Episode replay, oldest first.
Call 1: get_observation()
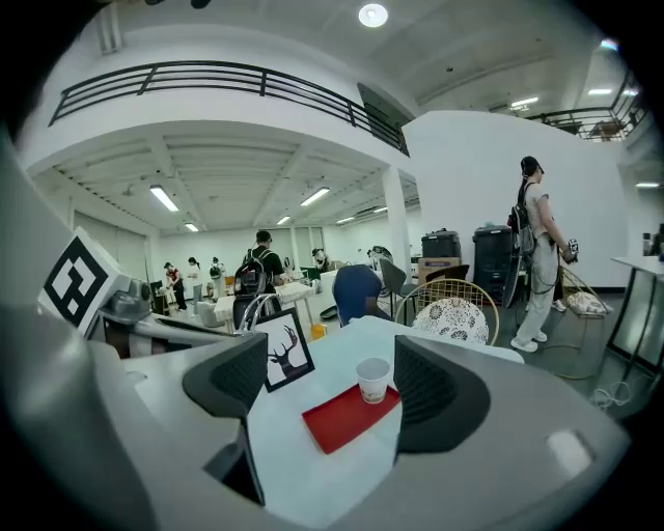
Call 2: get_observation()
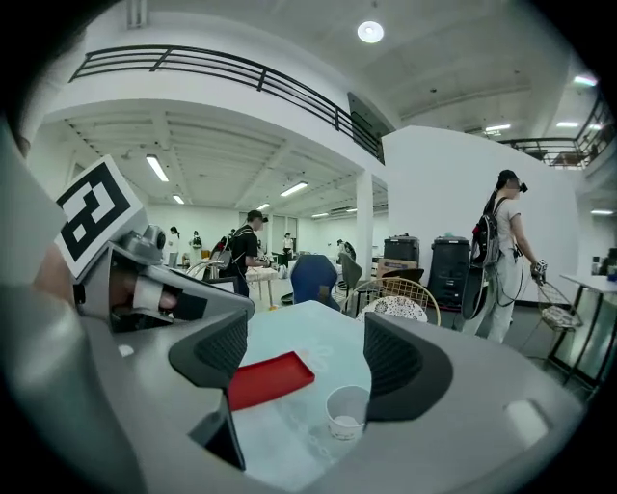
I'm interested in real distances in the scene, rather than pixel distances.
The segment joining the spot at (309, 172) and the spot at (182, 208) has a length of 494 centimetres.
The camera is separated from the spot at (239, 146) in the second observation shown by 210 centimetres.
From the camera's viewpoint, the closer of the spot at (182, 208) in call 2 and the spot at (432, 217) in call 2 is the spot at (432, 217) in call 2.
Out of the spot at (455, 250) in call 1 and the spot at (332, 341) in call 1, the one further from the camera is the spot at (455, 250) in call 1.
